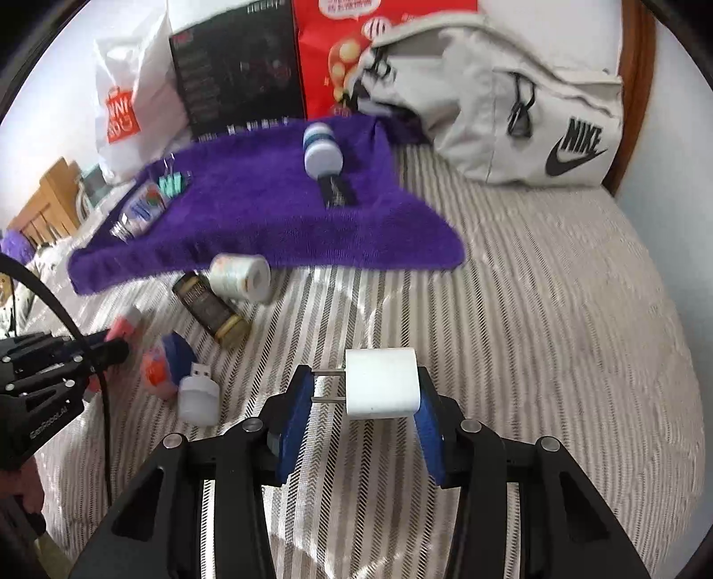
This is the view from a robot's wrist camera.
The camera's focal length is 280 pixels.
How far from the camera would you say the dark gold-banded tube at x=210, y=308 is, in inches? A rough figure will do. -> 6 in.
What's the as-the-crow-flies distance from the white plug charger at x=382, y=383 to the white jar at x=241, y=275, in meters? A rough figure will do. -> 0.10 m.
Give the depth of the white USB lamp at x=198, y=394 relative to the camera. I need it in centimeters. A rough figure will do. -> 12 cm.
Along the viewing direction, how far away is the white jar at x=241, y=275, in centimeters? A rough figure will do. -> 15 cm.
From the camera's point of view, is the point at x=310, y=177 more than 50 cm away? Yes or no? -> No.
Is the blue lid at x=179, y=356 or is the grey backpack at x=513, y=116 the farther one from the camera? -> The grey backpack.
